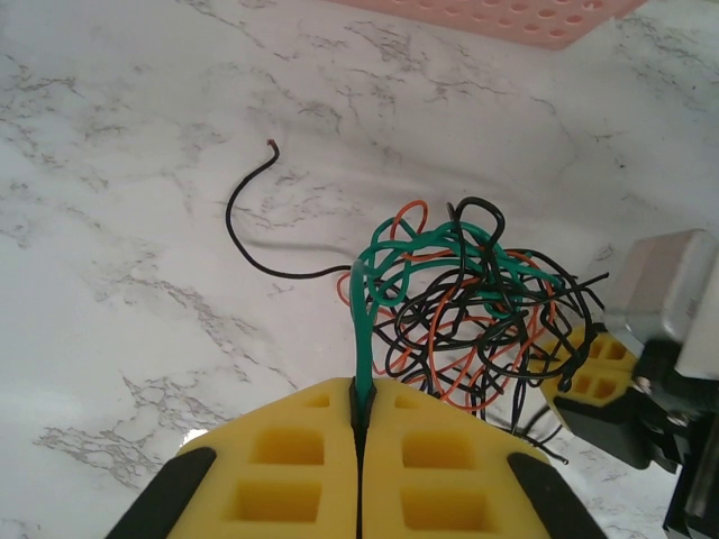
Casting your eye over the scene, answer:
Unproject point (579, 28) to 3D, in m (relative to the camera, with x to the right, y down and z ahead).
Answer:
(0.116, -0.126, 0.227)

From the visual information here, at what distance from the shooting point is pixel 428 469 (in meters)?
0.061

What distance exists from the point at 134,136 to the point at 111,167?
0.069ft

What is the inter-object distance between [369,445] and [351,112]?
214 mm

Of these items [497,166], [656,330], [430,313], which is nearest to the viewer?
[656,330]

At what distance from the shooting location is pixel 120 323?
238 mm

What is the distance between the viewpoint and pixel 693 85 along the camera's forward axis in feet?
0.883

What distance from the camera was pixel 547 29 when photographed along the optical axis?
23.3 centimetres

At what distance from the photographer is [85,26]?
23.2 cm

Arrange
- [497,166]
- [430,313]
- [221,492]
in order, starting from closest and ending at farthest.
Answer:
[221,492], [430,313], [497,166]

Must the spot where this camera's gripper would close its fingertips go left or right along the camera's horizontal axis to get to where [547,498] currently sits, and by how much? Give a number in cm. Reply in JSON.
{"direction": "right", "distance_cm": 2.3}

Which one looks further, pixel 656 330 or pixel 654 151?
pixel 654 151

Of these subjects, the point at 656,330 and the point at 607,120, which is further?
the point at 607,120

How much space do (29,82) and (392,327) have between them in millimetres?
235

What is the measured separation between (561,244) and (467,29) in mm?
137

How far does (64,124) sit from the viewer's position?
0.761 feet

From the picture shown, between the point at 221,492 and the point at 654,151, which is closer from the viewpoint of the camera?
the point at 221,492

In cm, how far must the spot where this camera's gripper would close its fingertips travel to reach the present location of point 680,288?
11.1

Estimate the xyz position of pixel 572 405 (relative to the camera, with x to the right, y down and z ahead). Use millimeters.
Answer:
(102, 65, 207)

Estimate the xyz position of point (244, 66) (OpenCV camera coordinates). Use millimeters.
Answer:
(-63, -112, 241)

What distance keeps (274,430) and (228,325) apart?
7.18 inches

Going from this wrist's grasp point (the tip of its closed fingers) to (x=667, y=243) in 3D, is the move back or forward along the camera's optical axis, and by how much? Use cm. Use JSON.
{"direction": "forward", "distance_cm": 5.4}

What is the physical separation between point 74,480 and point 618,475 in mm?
322

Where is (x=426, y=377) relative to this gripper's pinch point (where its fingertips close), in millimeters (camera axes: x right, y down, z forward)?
(37, 31, 148)

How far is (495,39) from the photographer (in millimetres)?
255

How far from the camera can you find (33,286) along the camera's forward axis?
23.3cm

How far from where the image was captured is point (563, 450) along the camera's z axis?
267 millimetres
